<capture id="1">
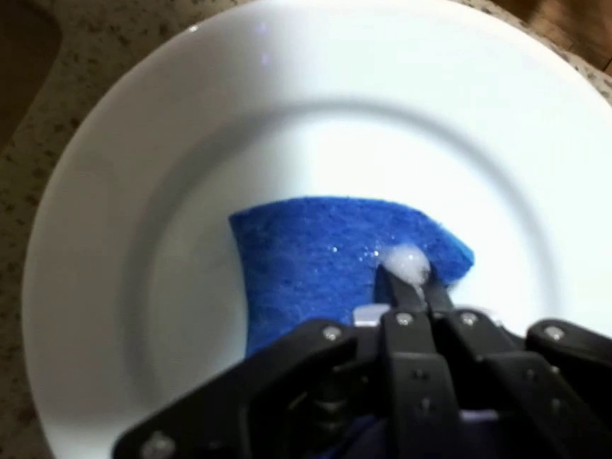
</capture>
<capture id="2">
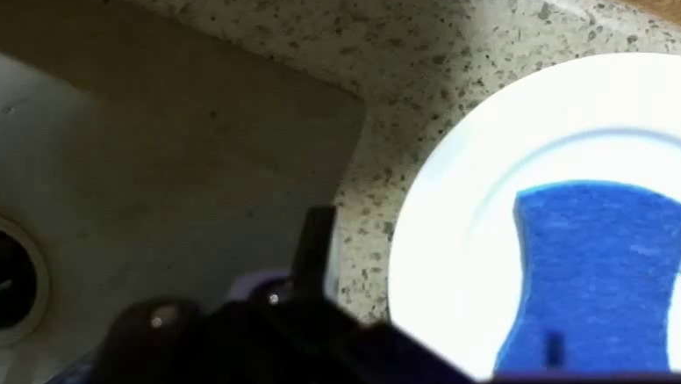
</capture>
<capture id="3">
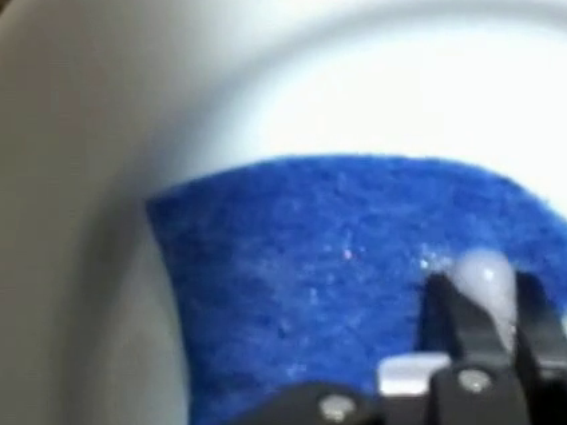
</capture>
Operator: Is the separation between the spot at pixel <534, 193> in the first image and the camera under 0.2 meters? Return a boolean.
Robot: true
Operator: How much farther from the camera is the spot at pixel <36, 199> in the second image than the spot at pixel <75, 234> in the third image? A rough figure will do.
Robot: 0.36 meters
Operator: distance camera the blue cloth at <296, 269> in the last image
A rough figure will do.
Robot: 0.17 meters
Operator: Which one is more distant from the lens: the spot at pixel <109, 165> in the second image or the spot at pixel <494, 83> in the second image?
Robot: the spot at pixel <109, 165> in the second image
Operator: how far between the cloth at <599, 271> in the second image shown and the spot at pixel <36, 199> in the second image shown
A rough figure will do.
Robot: 0.43 meters
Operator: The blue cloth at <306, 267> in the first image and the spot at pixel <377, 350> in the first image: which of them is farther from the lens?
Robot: the blue cloth at <306, 267> in the first image
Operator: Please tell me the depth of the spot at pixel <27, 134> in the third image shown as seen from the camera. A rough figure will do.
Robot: 0.17 meters
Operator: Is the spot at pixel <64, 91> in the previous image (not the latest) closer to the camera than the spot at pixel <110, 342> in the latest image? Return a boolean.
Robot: false
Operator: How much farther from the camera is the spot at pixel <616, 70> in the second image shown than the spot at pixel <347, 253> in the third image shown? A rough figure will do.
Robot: 0.11 meters
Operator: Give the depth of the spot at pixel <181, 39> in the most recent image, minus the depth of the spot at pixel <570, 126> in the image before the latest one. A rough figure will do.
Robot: -0.12 meters
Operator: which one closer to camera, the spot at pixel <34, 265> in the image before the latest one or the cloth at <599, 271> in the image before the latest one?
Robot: the cloth at <599, 271> in the image before the latest one
